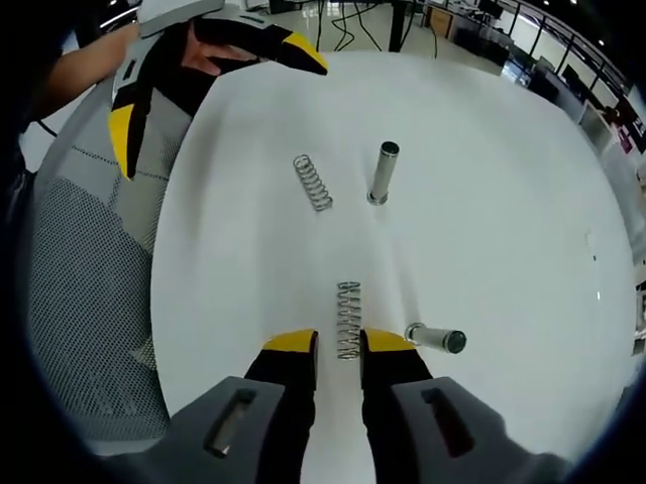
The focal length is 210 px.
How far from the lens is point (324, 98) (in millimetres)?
226

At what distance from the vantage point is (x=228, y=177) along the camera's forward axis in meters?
0.183

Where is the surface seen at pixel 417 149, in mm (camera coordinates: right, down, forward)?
(86, -88, 188)

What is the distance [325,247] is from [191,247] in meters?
0.118

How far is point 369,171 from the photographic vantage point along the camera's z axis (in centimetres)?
17.8

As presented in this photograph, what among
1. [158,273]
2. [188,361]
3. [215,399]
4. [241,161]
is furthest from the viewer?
[241,161]

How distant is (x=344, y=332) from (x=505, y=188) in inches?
8.63

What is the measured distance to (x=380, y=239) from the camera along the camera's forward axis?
0.154 metres

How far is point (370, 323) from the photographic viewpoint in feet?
0.433

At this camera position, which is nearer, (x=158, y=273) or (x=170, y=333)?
(x=170, y=333)

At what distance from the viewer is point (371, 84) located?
241 millimetres

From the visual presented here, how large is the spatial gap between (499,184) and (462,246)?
10.2 cm

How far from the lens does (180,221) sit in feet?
0.552

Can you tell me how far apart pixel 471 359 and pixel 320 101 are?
30.6 cm

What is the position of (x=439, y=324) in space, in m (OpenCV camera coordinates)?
(0.077, 0.061, 0.128)

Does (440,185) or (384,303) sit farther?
(440,185)

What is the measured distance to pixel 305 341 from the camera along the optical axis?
0.309 feet

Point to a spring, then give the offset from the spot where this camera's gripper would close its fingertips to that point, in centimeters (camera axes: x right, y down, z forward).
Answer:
(348, 301), offset (0.8, -1.9, 1.3)
